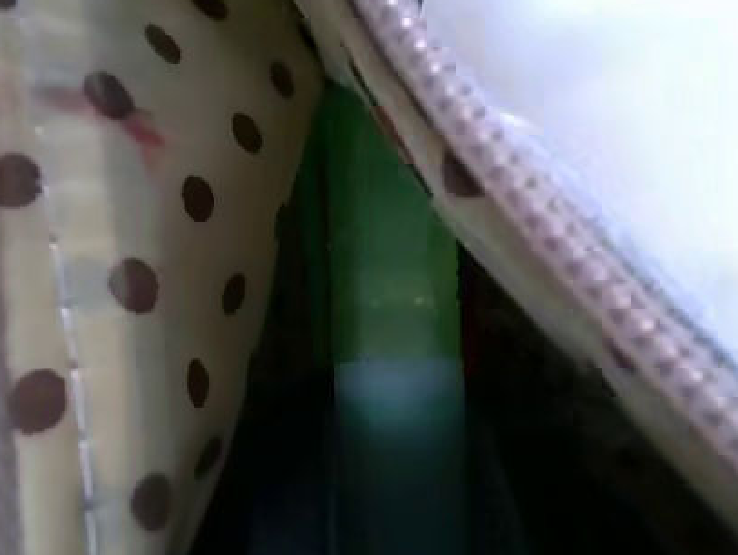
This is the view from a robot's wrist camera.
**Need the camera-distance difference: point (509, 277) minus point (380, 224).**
Close to -0.8 inches.

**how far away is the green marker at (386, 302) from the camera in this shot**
3.2 inches.

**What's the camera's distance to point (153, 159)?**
Roughly 2.3 inches.

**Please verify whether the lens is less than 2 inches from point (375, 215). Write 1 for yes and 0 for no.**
0

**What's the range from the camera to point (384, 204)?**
3.3 inches or so.

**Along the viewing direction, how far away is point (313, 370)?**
3.3 inches from the camera.

